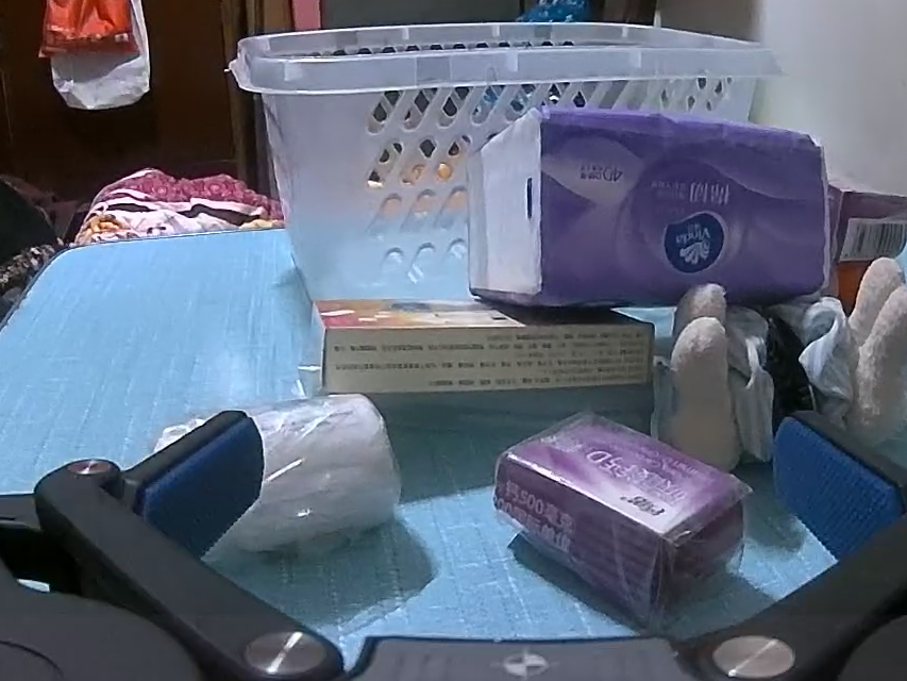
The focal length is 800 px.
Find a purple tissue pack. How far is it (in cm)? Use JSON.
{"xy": [655, 217], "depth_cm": 27.2}
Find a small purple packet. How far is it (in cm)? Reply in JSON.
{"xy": [624, 503], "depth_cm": 20.1}
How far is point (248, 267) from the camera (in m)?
0.453
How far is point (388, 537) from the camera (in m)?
0.234
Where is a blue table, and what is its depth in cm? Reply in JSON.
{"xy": [123, 334], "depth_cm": 36.3}
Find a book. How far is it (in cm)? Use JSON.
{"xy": [484, 354], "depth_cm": 27.8}
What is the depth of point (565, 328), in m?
0.286
